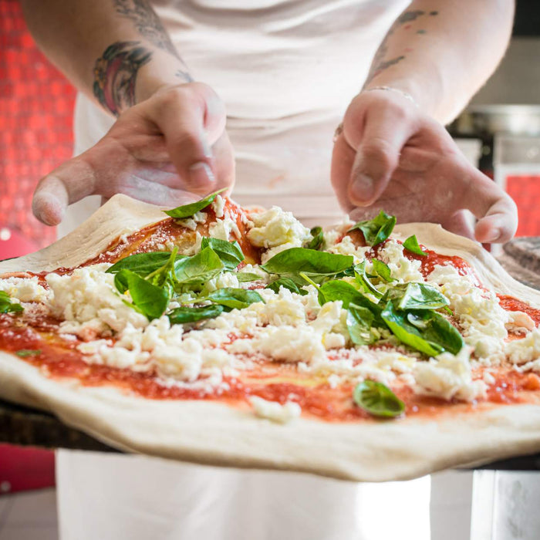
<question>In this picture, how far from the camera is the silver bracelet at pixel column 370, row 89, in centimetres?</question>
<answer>69.0 cm.</answer>
